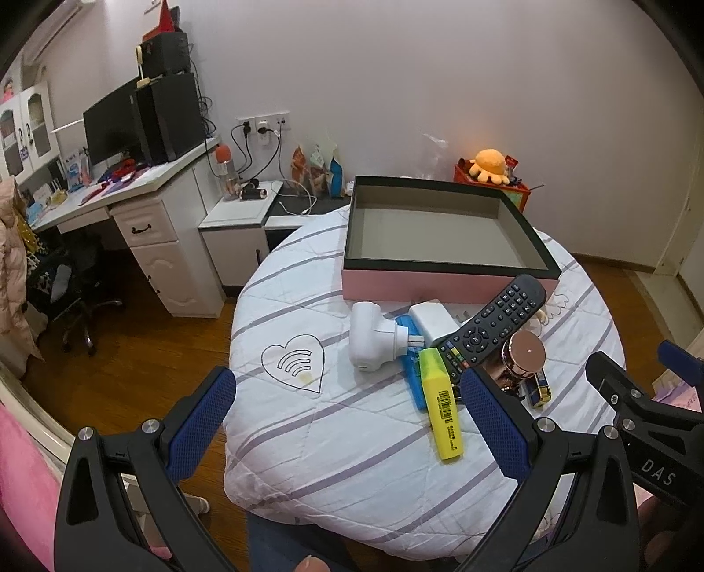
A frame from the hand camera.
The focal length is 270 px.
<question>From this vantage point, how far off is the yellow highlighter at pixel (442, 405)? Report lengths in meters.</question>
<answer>0.205 meters</answer>
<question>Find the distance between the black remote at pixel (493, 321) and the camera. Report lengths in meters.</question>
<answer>0.245 meters</answer>
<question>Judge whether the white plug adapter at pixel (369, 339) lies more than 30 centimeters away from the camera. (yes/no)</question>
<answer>no</answer>
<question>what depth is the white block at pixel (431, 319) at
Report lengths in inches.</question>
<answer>10.9 inches</answer>
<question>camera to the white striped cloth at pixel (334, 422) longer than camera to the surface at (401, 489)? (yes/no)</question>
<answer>yes</answer>
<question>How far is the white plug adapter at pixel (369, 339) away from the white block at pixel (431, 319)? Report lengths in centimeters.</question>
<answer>8.3 centimeters</answer>
